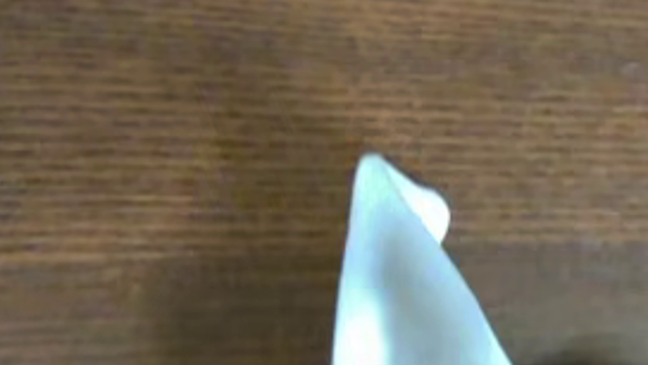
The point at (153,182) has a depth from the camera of 16 cm.
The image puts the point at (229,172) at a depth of 16 cm.
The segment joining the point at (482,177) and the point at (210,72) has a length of 6 cm.
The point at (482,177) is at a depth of 16 cm.
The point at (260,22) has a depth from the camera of 16 cm.
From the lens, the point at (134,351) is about 15 cm away.
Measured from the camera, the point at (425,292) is 15 cm away.
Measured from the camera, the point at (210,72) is 16 cm away.
